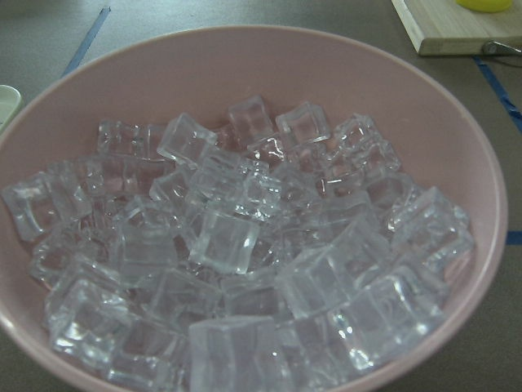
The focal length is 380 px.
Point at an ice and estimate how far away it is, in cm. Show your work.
Position in the image: (185, 143)
Edge pixels: (166, 129), (204, 156)
Apparent size = sqrt((204 - 166)**2 + (156 - 129)**2) = 47 px
Real size ~ 2.5 cm
Depth = focal length * real size / apparent size = 380 * 2.5 / 47 = 20.2 cm
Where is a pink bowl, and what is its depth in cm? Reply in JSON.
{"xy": [196, 73], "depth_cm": 22.1}
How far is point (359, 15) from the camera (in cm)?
43.2
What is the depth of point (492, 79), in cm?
35.2
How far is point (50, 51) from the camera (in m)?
0.40
